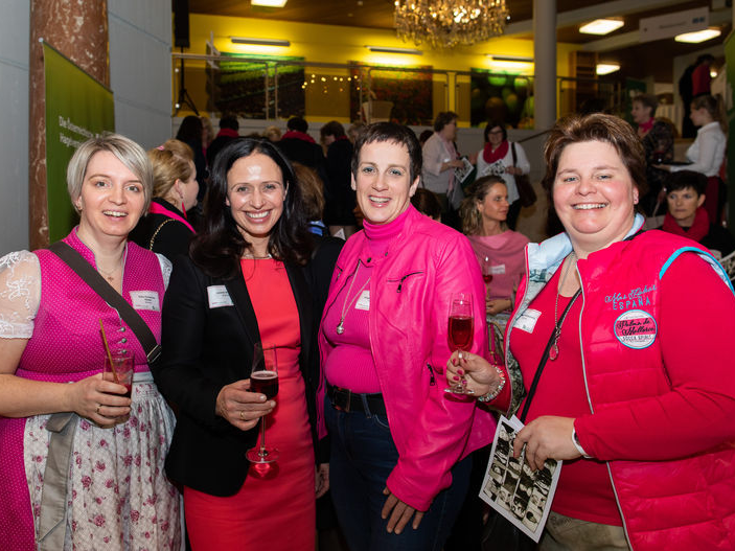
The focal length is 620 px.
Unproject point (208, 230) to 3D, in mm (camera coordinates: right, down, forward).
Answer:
(-577, -163, 2243)

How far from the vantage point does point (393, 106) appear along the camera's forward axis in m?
12.3

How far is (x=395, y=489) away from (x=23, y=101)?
3857 millimetres

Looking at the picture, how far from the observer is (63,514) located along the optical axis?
1.85 m

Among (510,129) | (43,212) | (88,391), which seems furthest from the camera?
(510,129)

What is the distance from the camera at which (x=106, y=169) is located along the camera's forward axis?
2029 mm

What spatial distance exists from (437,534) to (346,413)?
1.57 feet

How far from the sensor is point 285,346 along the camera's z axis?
217 centimetres

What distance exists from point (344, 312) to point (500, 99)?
1201cm

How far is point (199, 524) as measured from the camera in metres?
2.10

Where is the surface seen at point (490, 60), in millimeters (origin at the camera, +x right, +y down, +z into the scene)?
(3667, -6407, 18515)

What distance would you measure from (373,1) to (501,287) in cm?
1283

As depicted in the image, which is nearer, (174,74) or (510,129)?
(174,74)

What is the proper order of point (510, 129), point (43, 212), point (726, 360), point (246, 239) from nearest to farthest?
point (726, 360) < point (246, 239) < point (43, 212) < point (510, 129)

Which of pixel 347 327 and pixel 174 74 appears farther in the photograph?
pixel 174 74

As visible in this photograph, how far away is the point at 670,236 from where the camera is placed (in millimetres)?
1560

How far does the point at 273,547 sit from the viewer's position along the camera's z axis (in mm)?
2186

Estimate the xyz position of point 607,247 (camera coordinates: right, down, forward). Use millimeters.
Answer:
(629, -74, 1634)

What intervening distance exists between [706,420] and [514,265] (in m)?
3.40

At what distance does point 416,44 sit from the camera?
12.3 metres

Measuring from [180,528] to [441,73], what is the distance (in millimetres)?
12042

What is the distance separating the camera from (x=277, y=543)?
2.20 meters

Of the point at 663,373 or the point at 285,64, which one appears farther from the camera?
the point at 285,64
